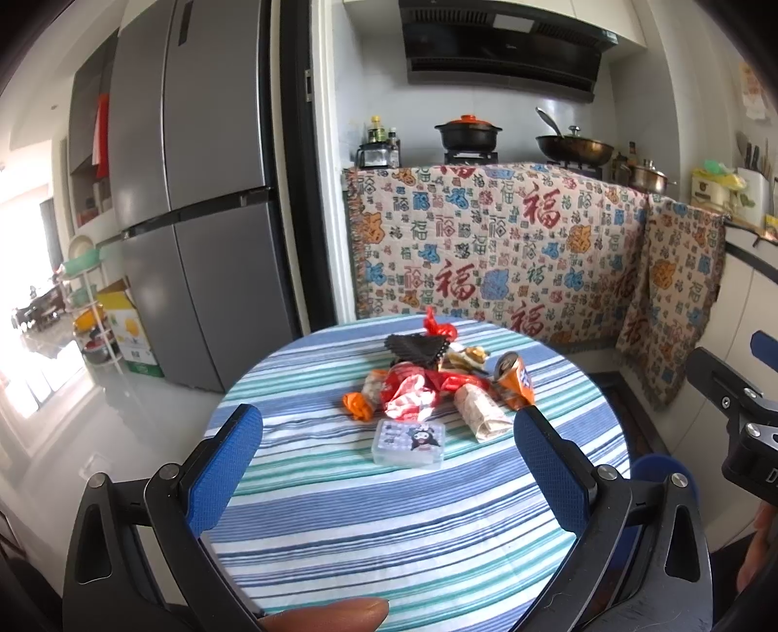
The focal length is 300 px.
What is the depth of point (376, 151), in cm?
83.3
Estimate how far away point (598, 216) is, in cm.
68.3
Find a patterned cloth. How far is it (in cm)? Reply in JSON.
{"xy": [555, 255], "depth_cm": 76.8}
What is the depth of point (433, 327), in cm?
50.9
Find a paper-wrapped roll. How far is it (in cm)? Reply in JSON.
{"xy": [479, 411], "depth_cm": 36.7}
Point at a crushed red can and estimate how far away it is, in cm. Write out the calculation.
Position in the image: (409, 398)
Edges: (383, 382), (434, 405)
Apparent size = sqrt((434 - 383)^2 + (405 - 382)^2) = 56 px
Actual size ≈ 8.2 cm
Distance from the camera = focal length * actual size / apparent size = 300 * 8.2 / 56 = 43.9 cm
